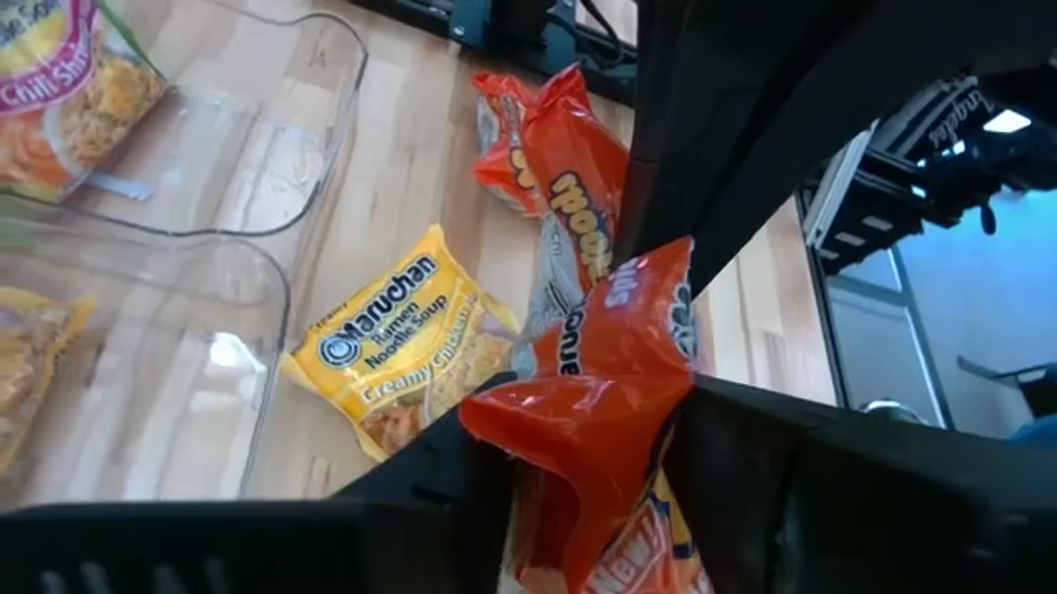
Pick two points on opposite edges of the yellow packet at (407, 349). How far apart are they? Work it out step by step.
Physical size ~ 12.0 cm
Opposite edges: (339, 406), (480, 289)
Apparent size = sqrt((480 - 339)**2 + (406 - 289)**2) = 183 px
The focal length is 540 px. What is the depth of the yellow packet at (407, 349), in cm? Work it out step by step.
Distance = focal length * physical size / apparent size = 540 * 12.0 / 183 = 35.4 cm
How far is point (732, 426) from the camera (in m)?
0.073
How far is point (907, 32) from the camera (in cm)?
8.5
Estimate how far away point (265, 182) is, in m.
0.380
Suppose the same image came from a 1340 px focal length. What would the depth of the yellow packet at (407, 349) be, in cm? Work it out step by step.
Distance = focal length * physical size / apparent size = 1340 * 12.0 / 183 = 87.9 cm
